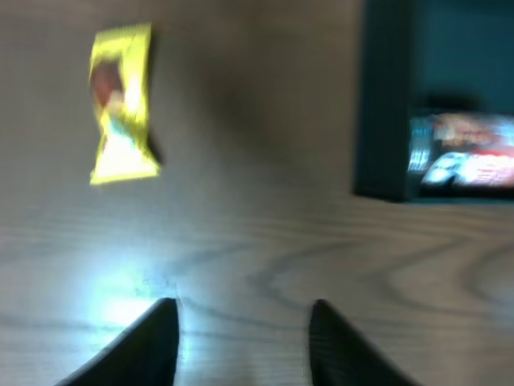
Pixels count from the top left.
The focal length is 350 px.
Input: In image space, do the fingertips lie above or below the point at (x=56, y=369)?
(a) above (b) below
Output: a
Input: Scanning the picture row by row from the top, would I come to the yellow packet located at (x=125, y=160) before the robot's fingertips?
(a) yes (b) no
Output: a
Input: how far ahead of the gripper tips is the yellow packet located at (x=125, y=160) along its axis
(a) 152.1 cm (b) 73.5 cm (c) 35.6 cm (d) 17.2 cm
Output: d
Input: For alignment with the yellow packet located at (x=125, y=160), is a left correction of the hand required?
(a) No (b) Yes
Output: b
